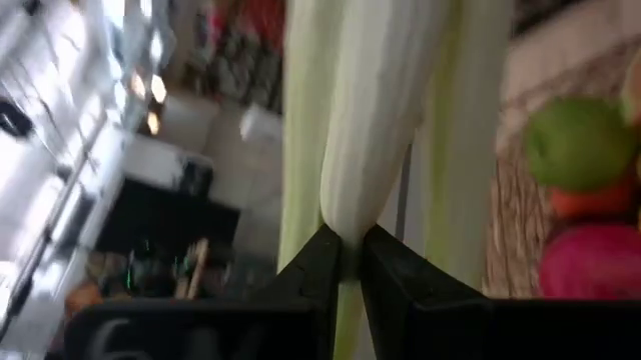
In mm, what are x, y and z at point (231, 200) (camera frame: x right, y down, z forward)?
(-1343, 256, 4799)

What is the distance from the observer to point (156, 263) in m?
3.99

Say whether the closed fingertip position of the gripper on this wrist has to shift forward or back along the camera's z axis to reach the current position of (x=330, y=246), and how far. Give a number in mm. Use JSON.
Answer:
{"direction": "back", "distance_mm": 25}

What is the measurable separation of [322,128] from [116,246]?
15.319 ft

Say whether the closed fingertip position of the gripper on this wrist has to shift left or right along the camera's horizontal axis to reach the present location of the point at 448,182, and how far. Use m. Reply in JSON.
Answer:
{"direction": "right", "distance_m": 0.033}

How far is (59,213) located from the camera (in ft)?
12.91

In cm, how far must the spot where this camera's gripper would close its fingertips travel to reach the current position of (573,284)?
18.8

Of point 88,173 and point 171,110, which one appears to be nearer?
point 88,173

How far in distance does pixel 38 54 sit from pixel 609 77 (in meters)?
4.76

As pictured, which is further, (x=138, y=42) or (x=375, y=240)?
(x=138, y=42)

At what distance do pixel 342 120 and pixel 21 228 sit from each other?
16.775ft

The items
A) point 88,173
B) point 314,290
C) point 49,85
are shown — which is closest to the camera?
point 314,290

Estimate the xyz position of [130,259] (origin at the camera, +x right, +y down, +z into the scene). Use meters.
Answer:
(-2.332, 0.928, 3.909)

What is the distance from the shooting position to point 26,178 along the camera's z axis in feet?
12.13

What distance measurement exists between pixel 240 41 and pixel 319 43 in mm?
4461

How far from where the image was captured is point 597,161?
0.780 ft

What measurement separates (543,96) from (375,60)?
18.28 inches

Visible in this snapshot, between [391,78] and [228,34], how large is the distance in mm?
4518

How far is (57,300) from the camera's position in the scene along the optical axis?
3.69 meters

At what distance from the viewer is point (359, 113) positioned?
80 mm

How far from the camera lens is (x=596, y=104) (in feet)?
0.79

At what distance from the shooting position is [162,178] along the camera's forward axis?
458.3 cm

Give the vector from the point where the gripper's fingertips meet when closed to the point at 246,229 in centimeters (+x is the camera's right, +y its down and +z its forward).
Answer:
(-107.6, 63.3, 445.3)

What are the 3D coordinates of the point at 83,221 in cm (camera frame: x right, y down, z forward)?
(-300.5, 48.2, 403.4)

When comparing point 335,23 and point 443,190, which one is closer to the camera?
point 335,23

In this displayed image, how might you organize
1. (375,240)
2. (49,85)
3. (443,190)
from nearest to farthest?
(375,240) < (443,190) < (49,85)

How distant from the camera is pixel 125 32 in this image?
14.188 feet
